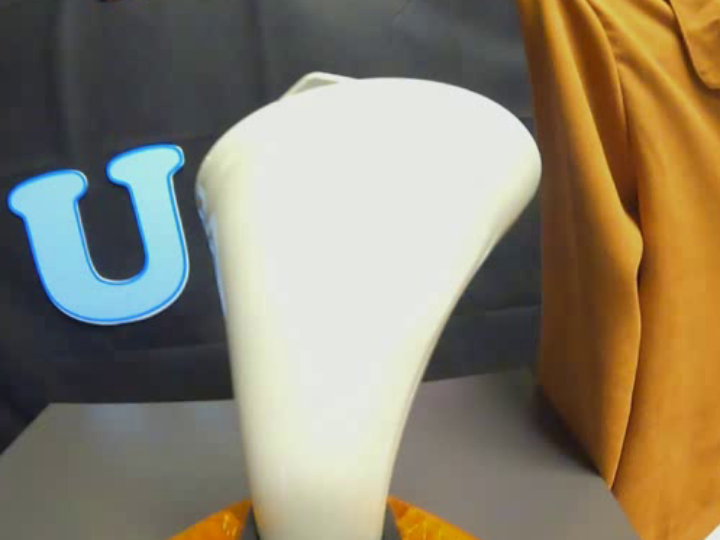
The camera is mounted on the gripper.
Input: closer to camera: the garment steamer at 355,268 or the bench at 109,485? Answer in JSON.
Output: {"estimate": "garment steamer"}
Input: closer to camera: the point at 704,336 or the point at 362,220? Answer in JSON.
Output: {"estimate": "point at 362,220"}
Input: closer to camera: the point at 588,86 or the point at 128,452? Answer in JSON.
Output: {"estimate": "point at 588,86"}
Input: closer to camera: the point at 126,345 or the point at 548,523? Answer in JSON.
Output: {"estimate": "point at 548,523"}
